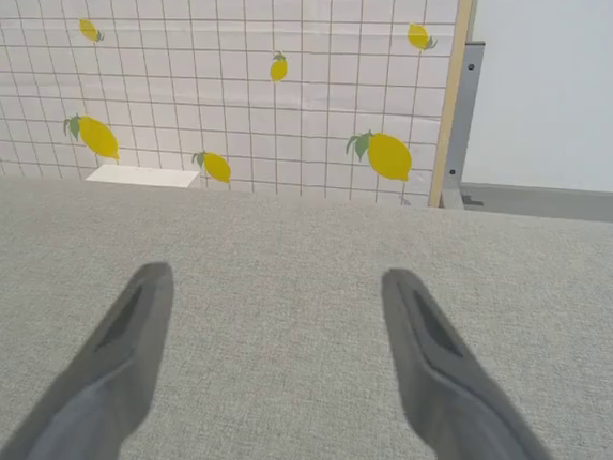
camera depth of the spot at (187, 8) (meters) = 0.895
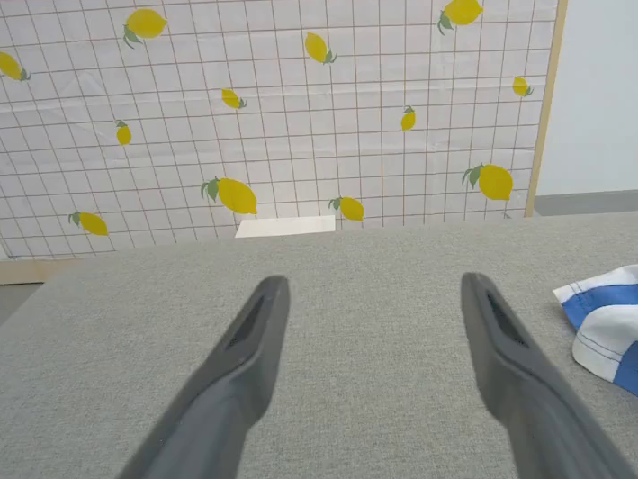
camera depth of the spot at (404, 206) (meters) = 1.009
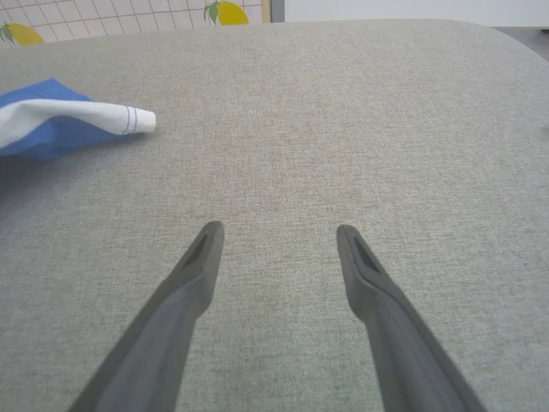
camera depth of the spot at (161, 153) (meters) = 0.197
